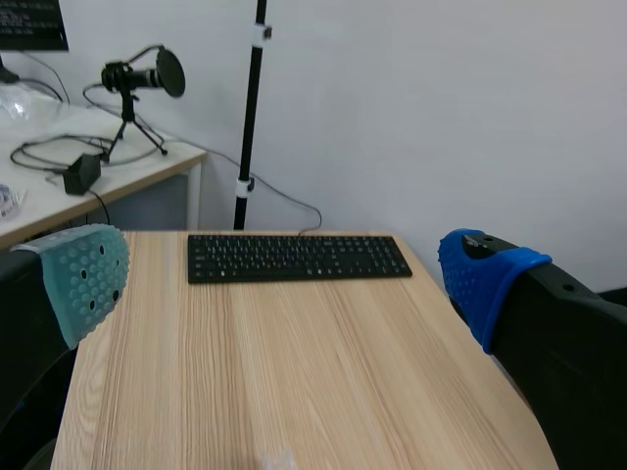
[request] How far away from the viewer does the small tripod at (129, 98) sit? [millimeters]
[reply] 833 mm
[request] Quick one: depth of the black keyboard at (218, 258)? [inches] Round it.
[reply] 26 in
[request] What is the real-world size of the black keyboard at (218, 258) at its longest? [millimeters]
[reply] 405 mm
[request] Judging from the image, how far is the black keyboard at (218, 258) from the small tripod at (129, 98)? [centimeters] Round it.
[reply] 46 cm
